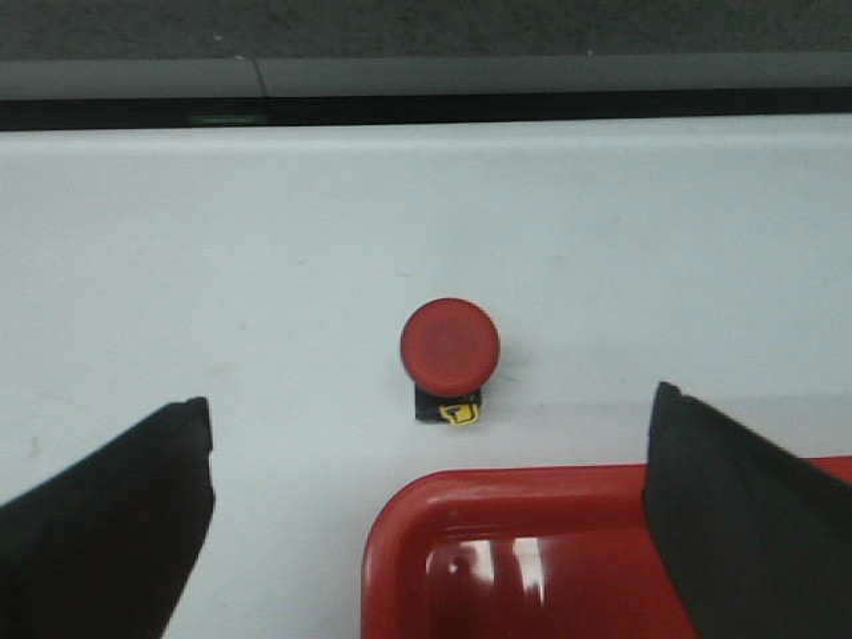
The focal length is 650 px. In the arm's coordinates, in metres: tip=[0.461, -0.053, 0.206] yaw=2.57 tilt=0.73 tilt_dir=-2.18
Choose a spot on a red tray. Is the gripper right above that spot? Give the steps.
Red tray: pixel (401, 534)
Where the gripper would land: (399, 518)
Gap right in the picture ≈ 0.001 m
Gap up in the picture ≈ -0.005 m
Picture right, in the arm's axes = (cos(yaw), sin(yaw)) = (cos(2.57), sin(2.57)) = (-0.841, 0.541)
Picture up, in the arm's axes = (-sin(yaw), cos(yaw)) = (-0.541, -0.841)
Move = gap right × picture right + gap up × picture up = 0.001 × (-0.841, 0.541) + (-0.005) × (-0.541, -0.841) = (0.002, 0.005) m
Goal = tip + move = (0.461, -0.053) + (0.002, 0.005) = (0.463, -0.048) m
Length of the move = √(0.002² + 0.005²) = 0.005 m
Lined up (within 0.02 m)? 0.005 < 0.02, so yes
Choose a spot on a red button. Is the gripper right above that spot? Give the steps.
Red button: pixel (451, 346)
Where the gripper would land: (399, 518)
Gap right in the picture ≈ 0.015 m
Gap up in the picture ≈ 0.056 m
Picture right, in the arm's axes = (cos(yaw), sin(yaw)) = (cos(2.57), sin(2.57)) = (-0.841, 0.541)
Picture up, in the arm's axes = (-sin(yaw), cos(yaw)) = (-0.541, -0.841)
Move = gap right × picture right + gap up × picture up = 0.015 × (-0.841, 0.541) + 0.056 × (-0.541, -0.841) = (-0.043, -0.039) m
Goal = tip + move = (0.461, -0.053) + (-0.043, -0.039) = (0.418, -0.092) m
Length of the move = √((-0.043)² + (-0.039)²) = 0.058 m
Lined up (within 0.02 m)? 0.058 ≥ 0.02, so no
